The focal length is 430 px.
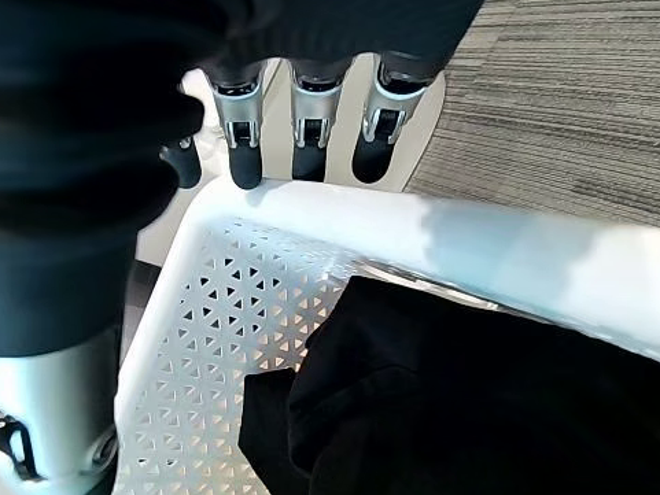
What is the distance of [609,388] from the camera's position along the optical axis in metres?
0.129

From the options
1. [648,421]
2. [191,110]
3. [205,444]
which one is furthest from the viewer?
[205,444]

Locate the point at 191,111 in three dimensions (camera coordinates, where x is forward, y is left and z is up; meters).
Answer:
(0.065, 0.021, 0.020)

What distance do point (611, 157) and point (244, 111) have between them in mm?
657

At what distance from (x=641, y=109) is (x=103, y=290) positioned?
761 mm

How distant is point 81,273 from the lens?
0.184 ft

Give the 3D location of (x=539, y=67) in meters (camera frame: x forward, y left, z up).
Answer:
(0.777, -0.327, 0.281)

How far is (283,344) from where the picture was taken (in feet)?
0.825

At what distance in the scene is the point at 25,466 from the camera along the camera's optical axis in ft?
0.212

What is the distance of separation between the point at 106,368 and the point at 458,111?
87.2 cm

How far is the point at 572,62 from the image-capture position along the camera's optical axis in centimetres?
74.3

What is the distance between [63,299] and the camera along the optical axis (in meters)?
0.056

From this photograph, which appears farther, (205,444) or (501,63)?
(501,63)

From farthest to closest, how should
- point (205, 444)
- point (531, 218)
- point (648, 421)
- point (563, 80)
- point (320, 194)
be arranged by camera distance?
point (563, 80) > point (205, 444) > point (320, 194) > point (648, 421) > point (531, 218)

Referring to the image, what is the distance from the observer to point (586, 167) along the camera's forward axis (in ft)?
2.208

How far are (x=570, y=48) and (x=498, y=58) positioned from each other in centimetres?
11.5

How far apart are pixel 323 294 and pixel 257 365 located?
58mm

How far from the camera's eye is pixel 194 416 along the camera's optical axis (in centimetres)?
22.5

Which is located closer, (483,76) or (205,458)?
(205,458)

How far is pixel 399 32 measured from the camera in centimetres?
8.3

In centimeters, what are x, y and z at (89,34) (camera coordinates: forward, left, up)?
(4.3, 2.4, 2.1)

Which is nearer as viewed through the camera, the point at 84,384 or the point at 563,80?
the point at 84,384

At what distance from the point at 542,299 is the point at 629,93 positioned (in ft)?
2.335
